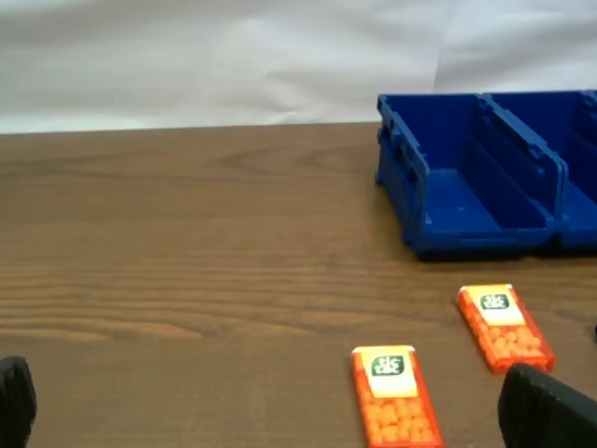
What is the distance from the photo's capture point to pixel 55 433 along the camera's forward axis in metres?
0.26

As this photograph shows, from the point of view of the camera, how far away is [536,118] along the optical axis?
0.48m

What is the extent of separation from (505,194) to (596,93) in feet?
0.57

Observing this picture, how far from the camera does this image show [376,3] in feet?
1.73

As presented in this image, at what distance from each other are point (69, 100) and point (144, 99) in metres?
0.09

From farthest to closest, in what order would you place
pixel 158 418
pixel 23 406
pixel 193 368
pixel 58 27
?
pixel 58 27
pixel 193 368
pixel 158 418
pixel 23 406

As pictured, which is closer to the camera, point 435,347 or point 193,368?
point 193,368

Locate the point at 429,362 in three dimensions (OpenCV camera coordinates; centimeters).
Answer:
(8.0, 8.5, 30.9)

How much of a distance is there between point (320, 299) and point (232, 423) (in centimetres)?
11.4

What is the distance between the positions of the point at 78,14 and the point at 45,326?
36.8 cm

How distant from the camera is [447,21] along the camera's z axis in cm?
54.2

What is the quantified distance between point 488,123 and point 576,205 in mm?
111

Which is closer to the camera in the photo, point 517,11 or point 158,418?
point 158,418

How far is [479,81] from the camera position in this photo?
1.916ft

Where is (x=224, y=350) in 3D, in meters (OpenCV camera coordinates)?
(-0.048, 0.081, 0.312)

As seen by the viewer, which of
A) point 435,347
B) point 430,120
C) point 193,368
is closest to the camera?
point 193,368

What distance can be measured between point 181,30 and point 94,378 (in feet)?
1.30

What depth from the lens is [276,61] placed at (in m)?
0.55

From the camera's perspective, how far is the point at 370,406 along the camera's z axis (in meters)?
0.27

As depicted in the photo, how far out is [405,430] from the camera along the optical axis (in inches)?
10.13

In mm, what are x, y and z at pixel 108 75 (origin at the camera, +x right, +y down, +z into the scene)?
(-227, -177, 554)

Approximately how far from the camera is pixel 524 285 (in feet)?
1.21

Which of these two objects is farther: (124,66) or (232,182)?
(124,66)
